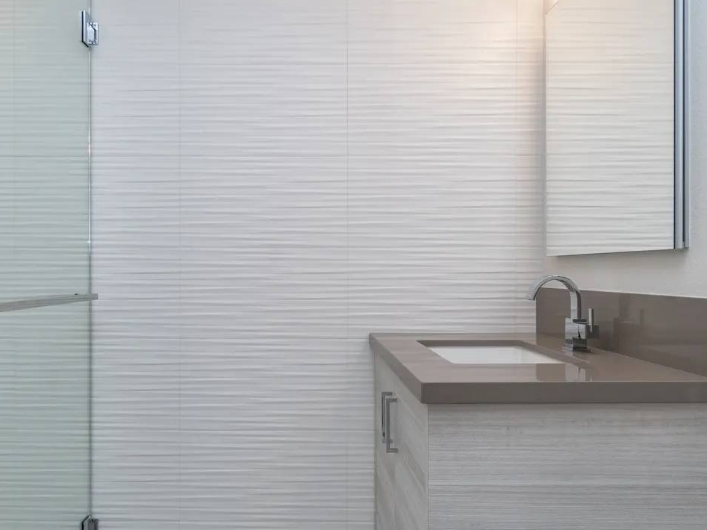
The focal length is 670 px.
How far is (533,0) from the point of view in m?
2.34

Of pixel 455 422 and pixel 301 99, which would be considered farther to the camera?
pixel 301 99

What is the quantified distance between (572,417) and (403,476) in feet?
1.50

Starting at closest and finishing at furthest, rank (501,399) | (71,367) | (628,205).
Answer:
(501,399) < (628,205) < (71,367)

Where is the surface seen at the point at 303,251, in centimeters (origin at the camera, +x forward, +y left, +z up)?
(228, 17, 4)

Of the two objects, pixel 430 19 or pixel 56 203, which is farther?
pixel 430 19

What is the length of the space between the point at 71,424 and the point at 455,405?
1.36 meters

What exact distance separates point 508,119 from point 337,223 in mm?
685

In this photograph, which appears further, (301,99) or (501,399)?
(301,99)

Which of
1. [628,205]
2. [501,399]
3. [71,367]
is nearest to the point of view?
[501,399]

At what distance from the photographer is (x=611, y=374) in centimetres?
141

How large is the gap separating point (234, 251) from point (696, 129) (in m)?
1.40

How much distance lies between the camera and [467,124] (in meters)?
2.32

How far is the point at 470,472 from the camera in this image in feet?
4.25

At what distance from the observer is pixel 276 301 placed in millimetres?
2277

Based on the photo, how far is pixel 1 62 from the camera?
5.17 feet

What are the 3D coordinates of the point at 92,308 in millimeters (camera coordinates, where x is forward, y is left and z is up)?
(2249, 891, -149)

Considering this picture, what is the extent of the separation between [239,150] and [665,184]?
1.32 m

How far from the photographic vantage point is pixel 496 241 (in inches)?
91.8

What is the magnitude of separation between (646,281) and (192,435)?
4.89 ft

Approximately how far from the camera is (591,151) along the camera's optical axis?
76.4 inches

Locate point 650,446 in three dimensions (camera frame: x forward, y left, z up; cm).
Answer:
(133, -57, -35)

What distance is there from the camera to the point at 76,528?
7.01ft
